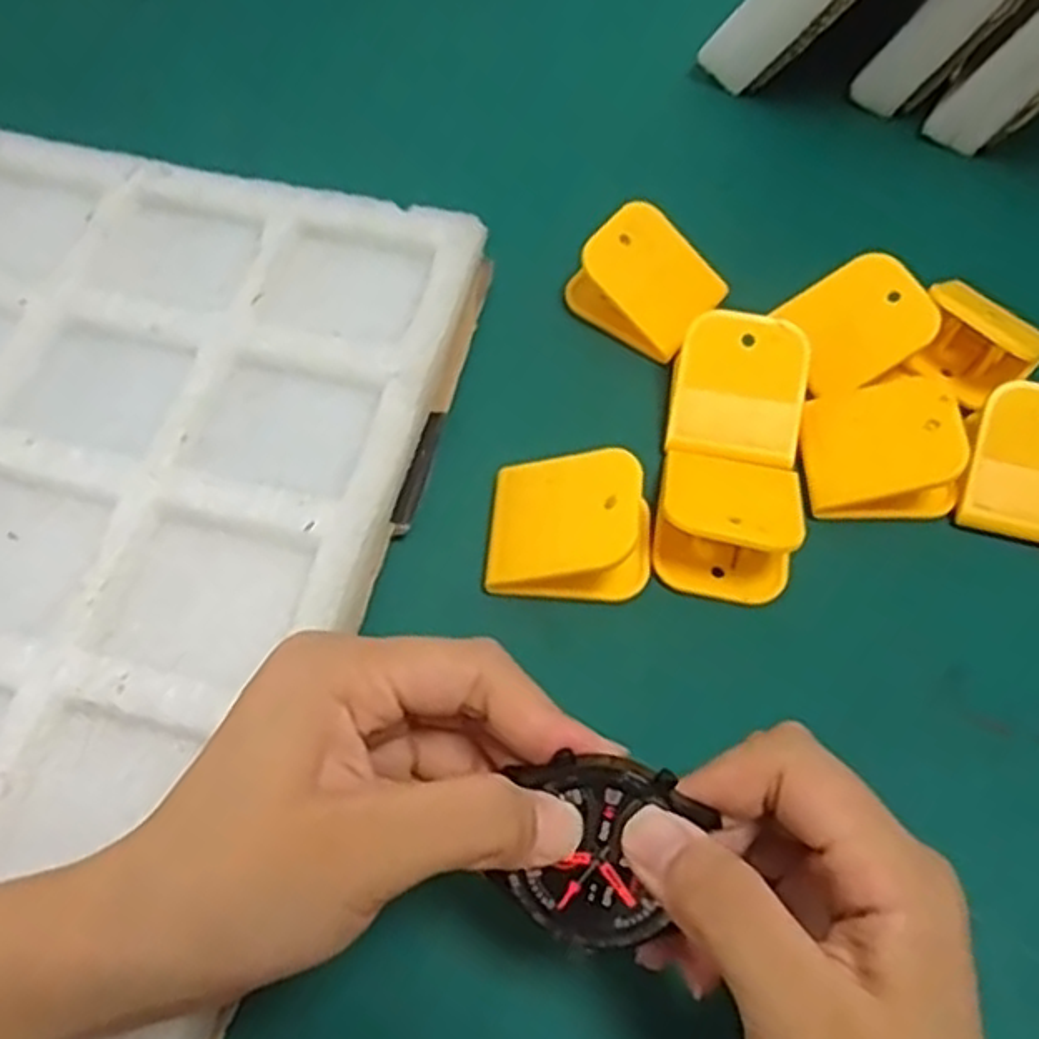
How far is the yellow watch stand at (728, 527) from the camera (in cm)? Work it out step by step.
Opposite edges: (655, 513), (804, 541)
Real size ~ 5.2 cm
Size in pixels = sqrt((804 - 655)**2 + (541 - 513)**2) = 152 px
Focal length ~ 990 px
Depth = focal length * real size / size in pixels = 990 * 5.2 / 152 = 33.9 cm
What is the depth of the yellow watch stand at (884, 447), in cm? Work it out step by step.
Opposite edges: (799, 446), (969, 446)
Real size ~ 6.2 cm
Size in pixels = 969 - 799 = 170 px
Depth = focal length * real size / size in pixels = 990 * 6.2 / 170 = 36.1 cm
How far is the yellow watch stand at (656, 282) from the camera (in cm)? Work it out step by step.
Opposite edges: (589, 237), (689, 325)
Real size ~ 5.4 cm
Size in pixels = sqrt((689 - 589)**2 + (325 - 237)**2) = 133 px
Depth = focal length * real size / size in pixels = 990 * 5.4 / 133 = 40.2 cm
